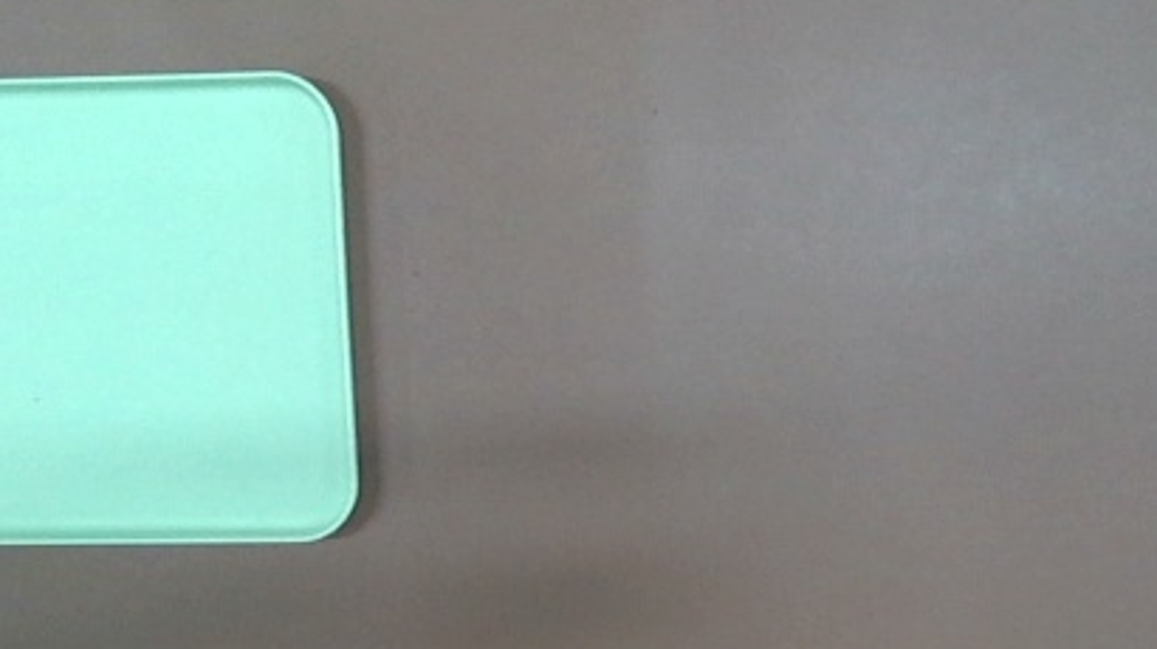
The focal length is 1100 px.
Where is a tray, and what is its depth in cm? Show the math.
Location: (83, 283)
Edge pixels: (81, 79), (87, 542)
Size in pixels = √((87 - 81)² + (542 - 79)²) = 463 px
Real size ≈ 26.8 cm
Depth = focal length · real size / size in pixels = 1100 · 26.8 / 463 = 63.7 cm
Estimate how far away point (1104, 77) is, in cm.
59.7
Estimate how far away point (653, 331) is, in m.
0.62
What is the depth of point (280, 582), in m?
0.65
